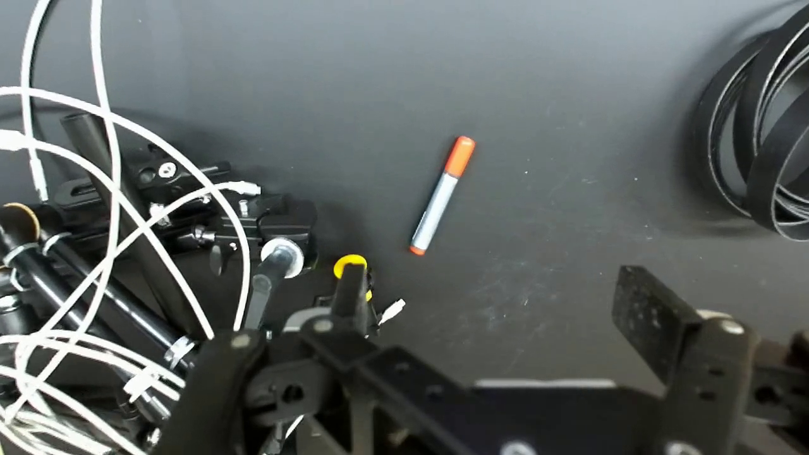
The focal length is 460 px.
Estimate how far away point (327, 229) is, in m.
0.488
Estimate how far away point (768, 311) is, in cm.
58.3
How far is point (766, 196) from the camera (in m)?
0.417
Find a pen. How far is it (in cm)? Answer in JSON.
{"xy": [441, 199], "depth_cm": 46.9}
